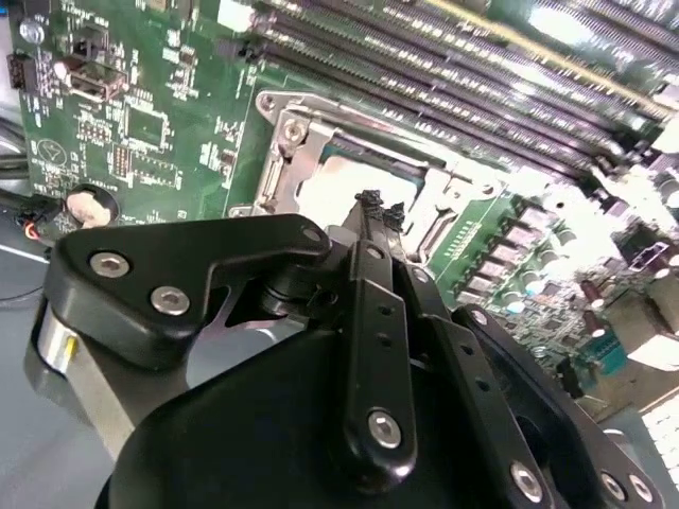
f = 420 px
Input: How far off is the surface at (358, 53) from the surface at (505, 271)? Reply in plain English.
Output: ~0.120 metres
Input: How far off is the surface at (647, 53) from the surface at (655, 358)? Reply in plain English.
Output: ~0.131 metres
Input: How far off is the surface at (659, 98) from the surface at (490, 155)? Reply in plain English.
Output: ~0.057 metres
